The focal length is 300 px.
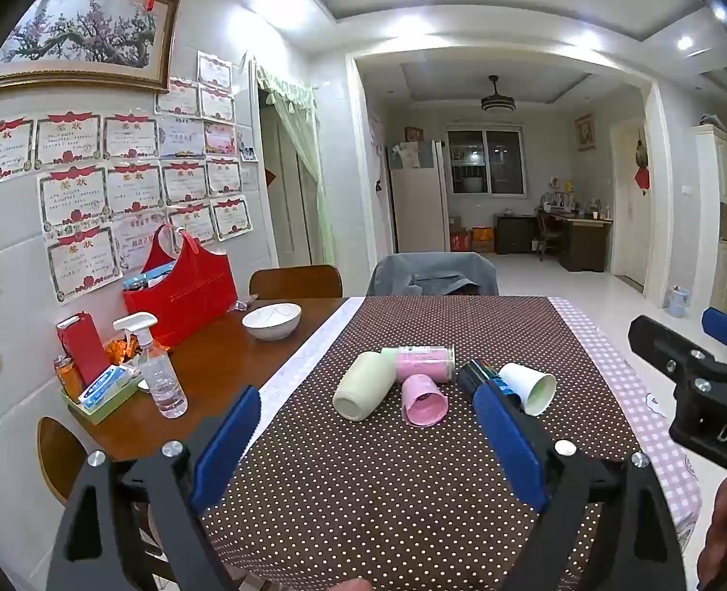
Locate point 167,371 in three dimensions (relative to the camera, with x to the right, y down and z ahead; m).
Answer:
(-0.377, 0.142, 0.472)

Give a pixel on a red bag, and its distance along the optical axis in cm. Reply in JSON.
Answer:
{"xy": [179, 291], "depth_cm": 82.0}

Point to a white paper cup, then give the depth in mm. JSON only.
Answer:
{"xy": [529, 386], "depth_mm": 377}

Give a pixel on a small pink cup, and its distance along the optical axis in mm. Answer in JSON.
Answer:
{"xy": [423, 400], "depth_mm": 424}

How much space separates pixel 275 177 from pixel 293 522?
256.6 centimetres

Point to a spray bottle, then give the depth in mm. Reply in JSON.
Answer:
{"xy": [158, 368], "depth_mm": 454}

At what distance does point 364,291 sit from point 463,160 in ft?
10.917

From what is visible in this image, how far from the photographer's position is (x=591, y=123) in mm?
2805

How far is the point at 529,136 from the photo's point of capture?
398.6 cm

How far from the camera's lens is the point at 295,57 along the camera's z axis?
187.4cm

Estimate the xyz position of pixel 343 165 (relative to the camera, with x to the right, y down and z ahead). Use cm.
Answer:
(-17.7, -112.6, 241.4)

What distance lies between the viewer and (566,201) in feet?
13.200

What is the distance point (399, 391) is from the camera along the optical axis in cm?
51.0

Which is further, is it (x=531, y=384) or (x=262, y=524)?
(x=531, y=384)

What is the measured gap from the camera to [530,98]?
3.403 m

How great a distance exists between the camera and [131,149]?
741mm

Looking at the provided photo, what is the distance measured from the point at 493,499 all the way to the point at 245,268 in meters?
1.499

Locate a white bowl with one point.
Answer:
(272, 321)

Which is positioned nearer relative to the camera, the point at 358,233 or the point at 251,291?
the point at 251,291

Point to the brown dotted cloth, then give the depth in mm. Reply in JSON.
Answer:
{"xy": [388, 491], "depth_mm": 309}

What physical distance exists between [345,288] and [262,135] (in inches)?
63.03

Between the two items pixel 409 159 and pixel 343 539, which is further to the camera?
pixel 409 159

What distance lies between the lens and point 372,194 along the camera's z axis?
258.1 cm
